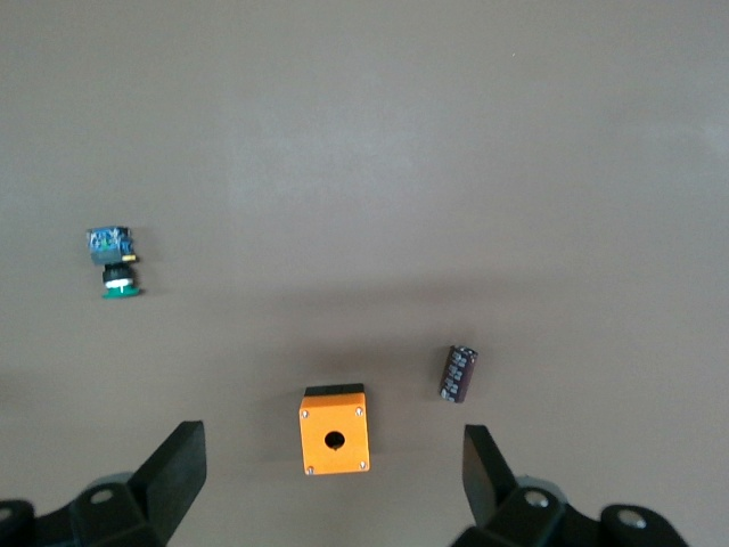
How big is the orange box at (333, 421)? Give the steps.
Real size: about 9.3 cm
Endpoints: (331, 386), (336, 472)
Size in the image = sqrt((336 - 331)^2 + (472 - 386)^2) = 86 px
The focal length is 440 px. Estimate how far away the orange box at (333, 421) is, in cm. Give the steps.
Distance = focal length * real size / size in the image = 440 * 9.3 / 86 = 47.6 cm
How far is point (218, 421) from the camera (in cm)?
53.9
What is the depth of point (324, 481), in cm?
55.5
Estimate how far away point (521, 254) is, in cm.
51.8
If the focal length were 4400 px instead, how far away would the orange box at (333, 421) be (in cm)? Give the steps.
Distance = focal length * real size / size in the image = 4400 * 9.3 / 86 = 475.8 cm
